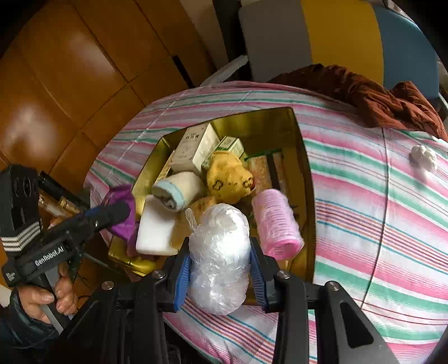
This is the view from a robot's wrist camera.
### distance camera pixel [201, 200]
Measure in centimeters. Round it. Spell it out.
twenty-two centimetres

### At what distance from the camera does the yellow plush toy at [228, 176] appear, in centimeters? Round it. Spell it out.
twenty centimetres

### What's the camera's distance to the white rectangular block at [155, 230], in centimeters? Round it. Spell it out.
twenty-two centimetres

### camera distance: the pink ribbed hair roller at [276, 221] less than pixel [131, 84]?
yes

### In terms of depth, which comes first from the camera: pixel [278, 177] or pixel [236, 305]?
pixel [236, 305]

